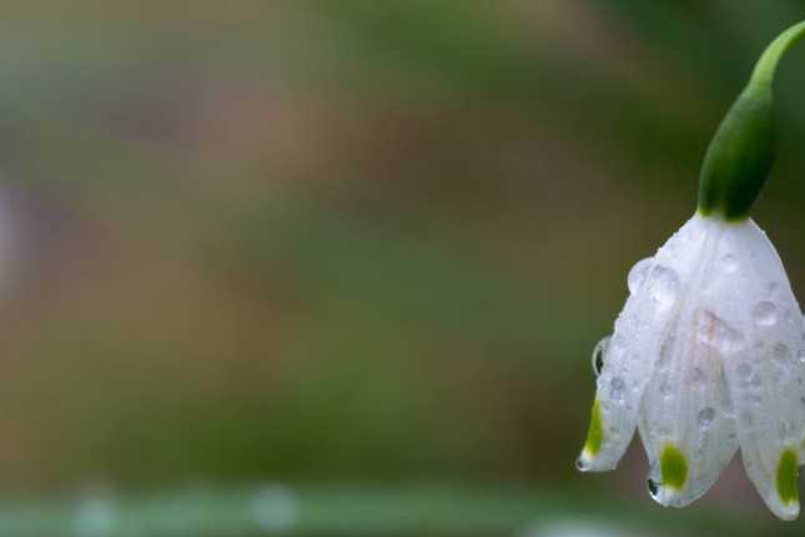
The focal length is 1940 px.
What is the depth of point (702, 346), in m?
0.11
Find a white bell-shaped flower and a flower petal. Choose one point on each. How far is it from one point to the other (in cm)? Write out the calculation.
White bell-shaped flower: pixel (708, 367), depth ≈ 11.2 cm
Flower petal: pixel (763, 364), depth ≈ 11.2 cm
Gap across the image ≈ 0.3 cm
Depth gap = 11.2 - 11.2 = 0.0 cm
Total distance = √(gap across the image² + depth gap²) = √(0.3² + 0.0²) = 0.3 cm
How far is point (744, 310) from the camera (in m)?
0.11
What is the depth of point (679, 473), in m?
0.11
